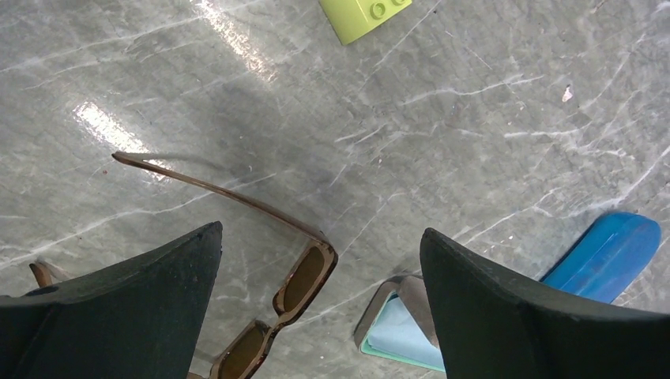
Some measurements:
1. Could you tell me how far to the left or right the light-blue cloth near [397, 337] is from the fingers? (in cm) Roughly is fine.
6 centimeters to the right, more or less.
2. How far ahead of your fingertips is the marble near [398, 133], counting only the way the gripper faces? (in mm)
118 millimeters or so.
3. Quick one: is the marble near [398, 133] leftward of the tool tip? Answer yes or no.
No.
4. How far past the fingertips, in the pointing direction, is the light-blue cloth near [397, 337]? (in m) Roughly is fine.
The light-blue cloth near [397, 337]: 0.01 meters.
